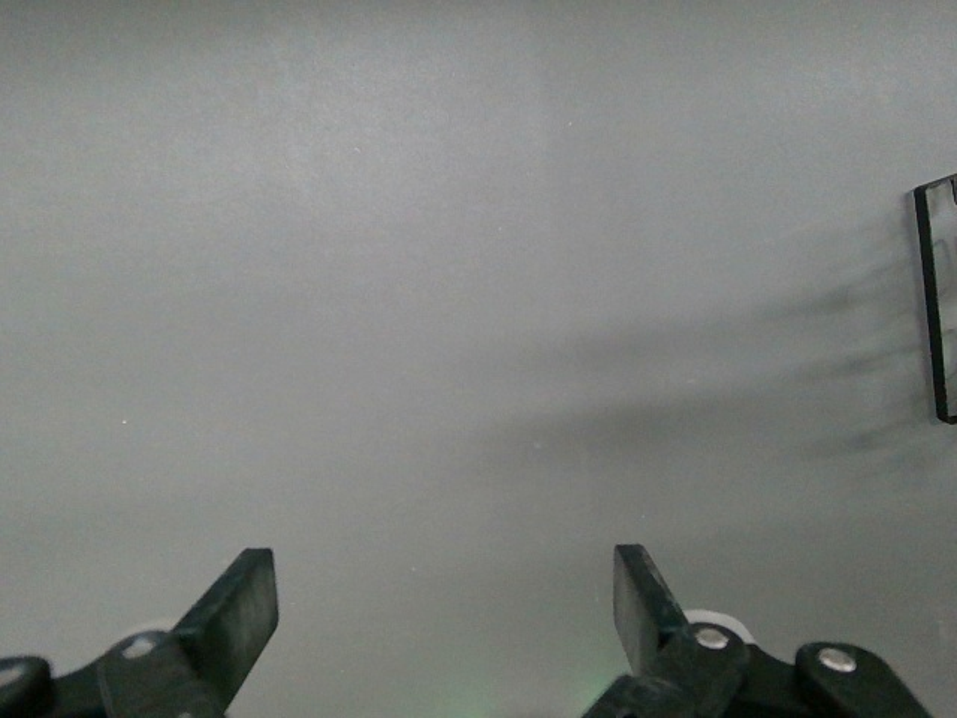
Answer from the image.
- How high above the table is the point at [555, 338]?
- ~0.0 cm.
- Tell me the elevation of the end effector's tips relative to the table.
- ~37.9 cm.
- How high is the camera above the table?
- ~52.3 cm.
